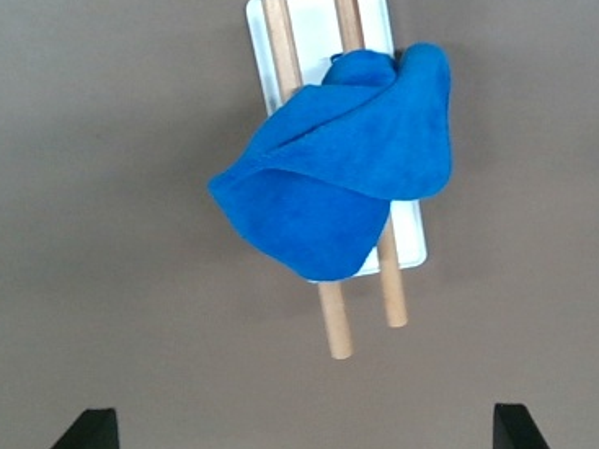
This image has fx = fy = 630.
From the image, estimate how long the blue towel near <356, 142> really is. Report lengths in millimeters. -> Probably 183 millimeters.
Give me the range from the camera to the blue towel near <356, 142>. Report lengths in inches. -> Roughly 13.4 inches from the viewpoint.
